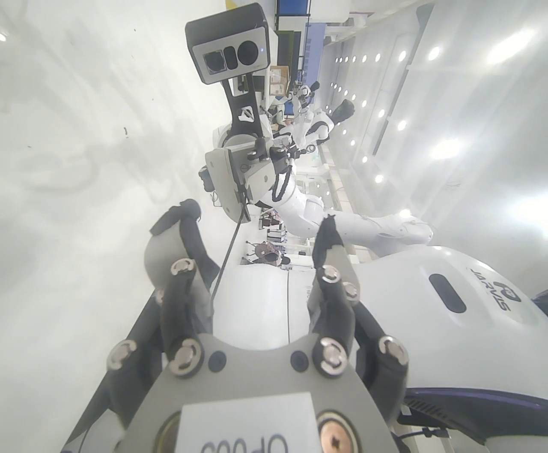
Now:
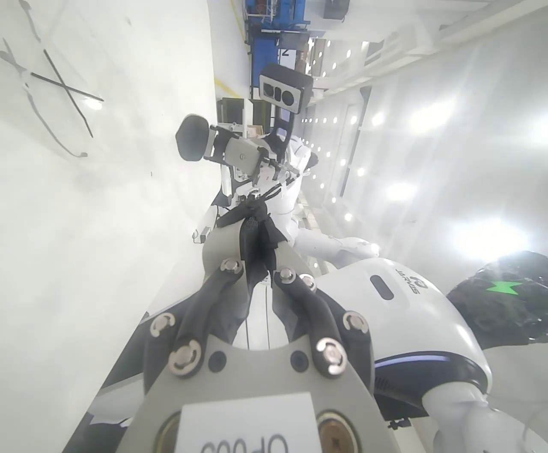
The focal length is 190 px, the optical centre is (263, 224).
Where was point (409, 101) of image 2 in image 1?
[485, 22]
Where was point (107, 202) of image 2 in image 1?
[39, 184]
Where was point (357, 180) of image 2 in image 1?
[396, 135]
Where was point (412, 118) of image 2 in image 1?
[485, 48]
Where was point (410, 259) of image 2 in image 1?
[445, 228]
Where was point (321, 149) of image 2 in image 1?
[356, 97]
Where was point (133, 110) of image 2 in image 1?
[68, 13]
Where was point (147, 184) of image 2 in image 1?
[121, 149]
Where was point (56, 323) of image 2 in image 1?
out of view
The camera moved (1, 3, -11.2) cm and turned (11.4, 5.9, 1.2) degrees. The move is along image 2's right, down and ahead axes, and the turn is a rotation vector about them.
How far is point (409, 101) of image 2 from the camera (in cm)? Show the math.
Match in image 1: (485, 22)
Lens distortion: small
Corrected for the turn = (485, 22) rotated by (-11.4, -5.9, -1.2) degrees = (413, 99)
Shift in x = 413 − 409 = 4 px, too small to triangulate
Depth by eye ≈ 432.0 cm
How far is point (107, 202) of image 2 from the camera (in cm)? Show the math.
Match in image 1: (39, 184)
Lens distortion: small
Corrected for the turn = (39, 184) rotated by (-11.4, -5.9, -1.2) degrees = (-9, 225)
Shift in x = -9 − 107 = -116 px
Pixels from centre = -9 − 263 = -272 px
Depth = (focal length × move right − pixels from centre × move ahead) / shift = (190 × 1 − (-272) × (-11.2)) / (-116) = (190 − 3046.4) / (-116) = -2856.4 / (-116) = 24.6 cm
